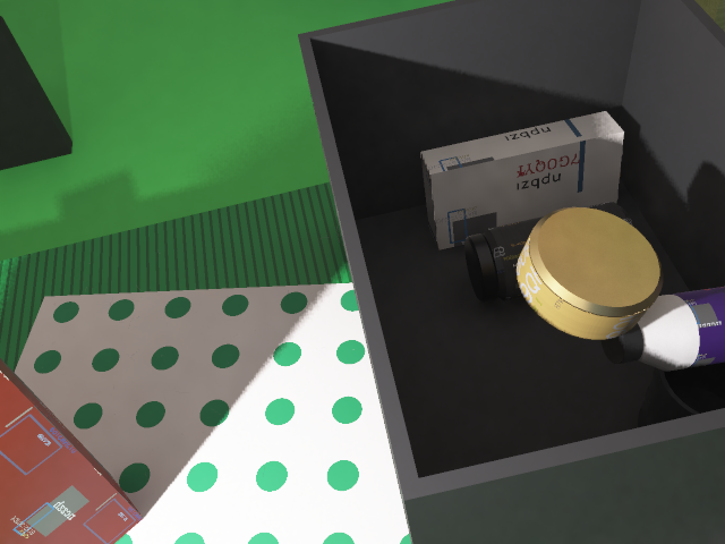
Looking at pixel [101, 516] and the box near [520, 176], what sits nearer the lens is pixel [101, 516].
The can near [588, 273] has a depth from the camera of 0.43 m.
The depth of the bottle near [675, 332] is 0.45 m.
The nearer to the camera, of pixel [406, 3] and pixel [610, 385], is pixel [610, 385].
The real-world distance between the box near [520, 176] and pixel [82, 470] is approximately 0.44 m.
Of pixel [87, 118] and pixel [245, 537], the one in front from the camera's view is pixel [245, 537].
